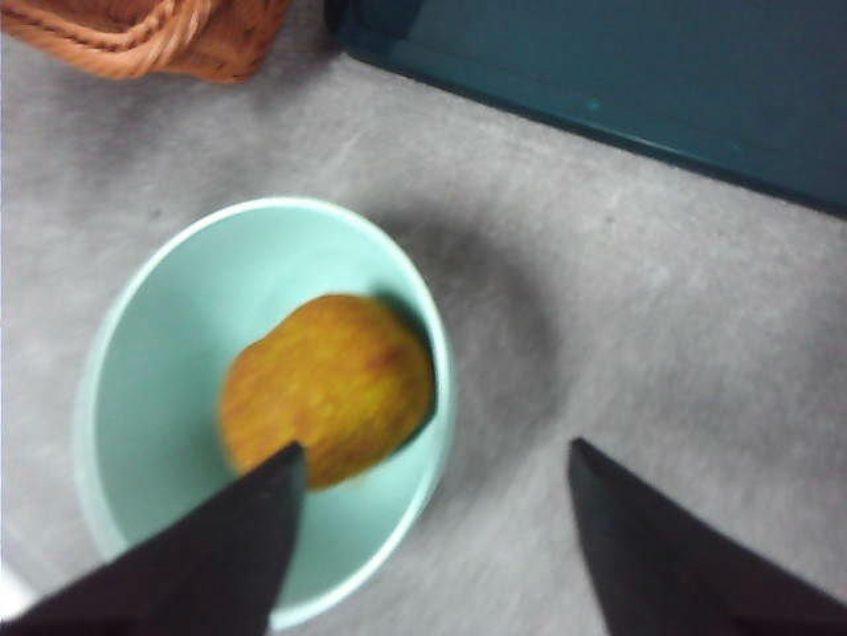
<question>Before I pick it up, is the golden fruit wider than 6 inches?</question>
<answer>No.</answer>
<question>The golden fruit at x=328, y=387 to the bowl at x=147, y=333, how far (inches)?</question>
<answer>2.6 inches.</answer>
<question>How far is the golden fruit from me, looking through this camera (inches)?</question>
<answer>6.9 inches.</answer>
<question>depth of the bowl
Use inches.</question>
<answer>7.7 inches.</answer>
